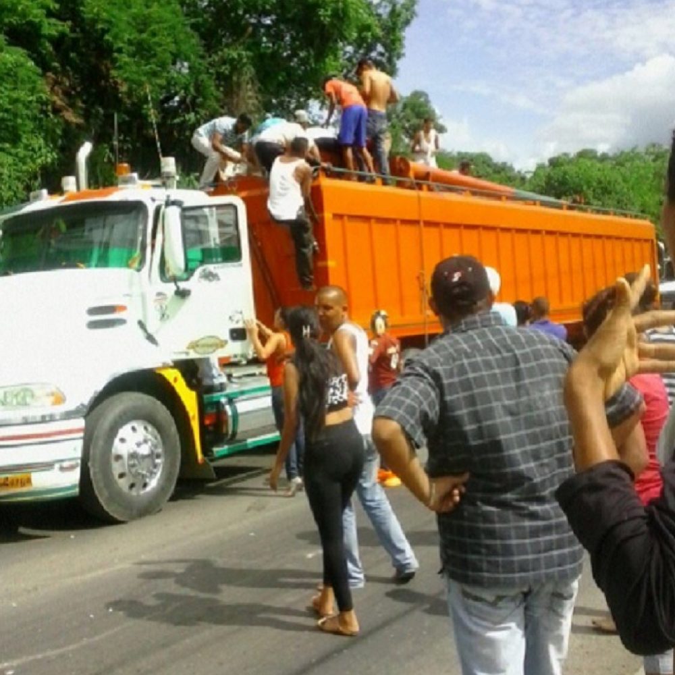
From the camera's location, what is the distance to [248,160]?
1157cm

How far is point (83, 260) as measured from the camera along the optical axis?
32.1 feet

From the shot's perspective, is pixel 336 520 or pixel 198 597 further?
pixel 198 597

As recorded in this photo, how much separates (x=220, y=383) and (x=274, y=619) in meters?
4.31

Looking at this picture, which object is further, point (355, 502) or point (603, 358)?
point (355, 502)

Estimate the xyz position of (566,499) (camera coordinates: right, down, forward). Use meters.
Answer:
(0.36, 0.26, 1.82)

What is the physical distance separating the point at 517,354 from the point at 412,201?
9.14 m

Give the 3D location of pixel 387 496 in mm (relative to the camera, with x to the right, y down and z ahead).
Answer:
(426, 1345, 9680)

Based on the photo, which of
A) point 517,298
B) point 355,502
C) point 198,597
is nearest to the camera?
point 198,597

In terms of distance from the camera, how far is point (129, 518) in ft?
29.4

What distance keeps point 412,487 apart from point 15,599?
4.15 m

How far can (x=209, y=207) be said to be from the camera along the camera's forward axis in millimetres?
10188

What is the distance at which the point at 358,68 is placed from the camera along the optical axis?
43.2 feet

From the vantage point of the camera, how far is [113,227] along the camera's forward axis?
9891mm

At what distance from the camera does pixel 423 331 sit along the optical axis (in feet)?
42.0

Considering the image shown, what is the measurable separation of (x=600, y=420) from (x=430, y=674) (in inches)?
143

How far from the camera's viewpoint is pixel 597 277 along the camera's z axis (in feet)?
58.7

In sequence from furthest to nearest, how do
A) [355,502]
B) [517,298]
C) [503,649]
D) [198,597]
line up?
1. [517,298]
2. [355,502]
3. [198,597]
4. [503,649]

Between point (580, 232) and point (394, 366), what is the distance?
7.74m

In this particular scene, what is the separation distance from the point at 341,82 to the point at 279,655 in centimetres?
786

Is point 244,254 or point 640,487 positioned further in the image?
point 244,254

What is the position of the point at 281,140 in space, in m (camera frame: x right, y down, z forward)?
(-0.55, -1.92, 11.13)

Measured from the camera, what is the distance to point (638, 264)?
2030 cm
